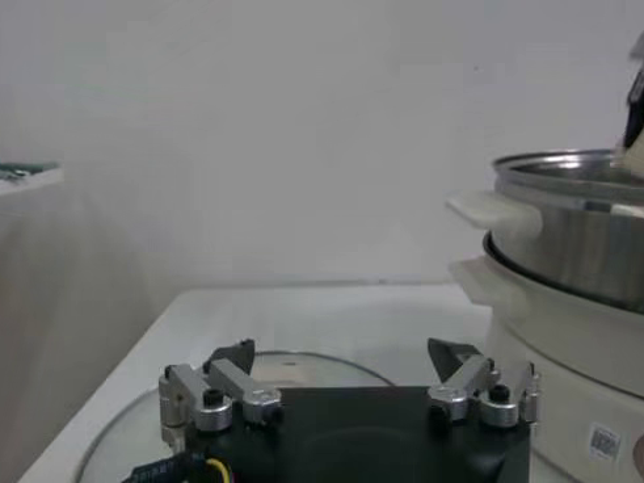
What's the camera's distance to the point at x=217, y=95 in cm? Tell me briefly.
Answer: Looks like 63.3 cm.
Check which of the point at x=584, y=377 and the point at x=443, y=100 is farther from the camera. Answer in a sentence.
Answer: The point at x=443, y=100 sits farther back.
What depth would a depth sensor at the camera report for the point at x=150, y=282 in cm? Tell me briefly.
Answer: Close to 71.6 cm.
Tell me how far into the scene the point at x=277, y=59 sits, measured from the camera. In cm, please. Tell me briefly.
Answer: About 61.7 cm.
please estimate depth for the point at x=583, y=444
In cm, please. Tell me briefly.
Answer: Depth: 28.1 cm.
Tell me the distance from the viewpoint to the point at x=391, y=160. In cm, please. Tell me briefly.
Answer: 65.2 cm.
